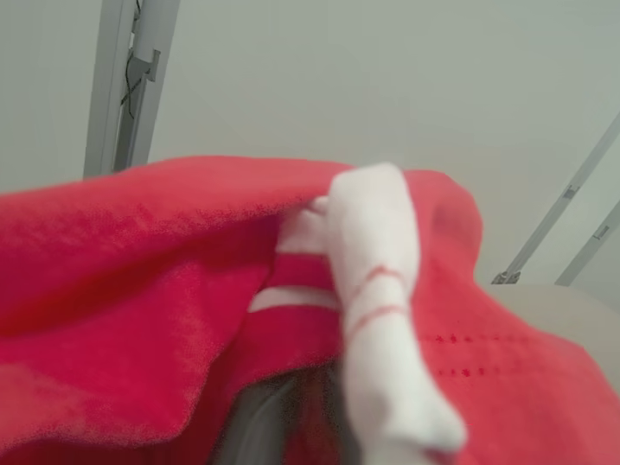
[request] which one closer to camera, the point at (3, 36) or the point at (526, 26)?
[reply] The point at (3, 36).
[request] which one closer to camera, the point at (137, 72) or the point at (530, 49)?
[reply] The point at (137, 72).
[request] What's the depth to the point at (339, 47)?
[reply] 24.7 inches.
[request] Report the depth value at the point at (308, 115).
[reply] 26.5 inches.
[request] How much distance separates the camera from the point at (261, 114)?
[reply] 24.9 inches.
